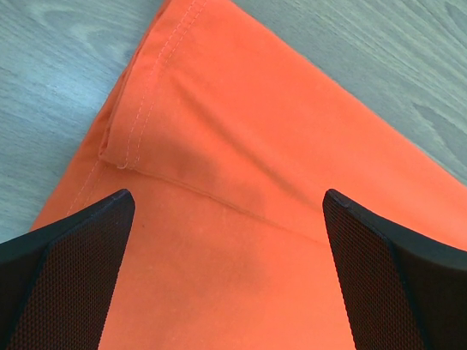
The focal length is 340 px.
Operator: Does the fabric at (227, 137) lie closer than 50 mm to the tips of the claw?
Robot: No
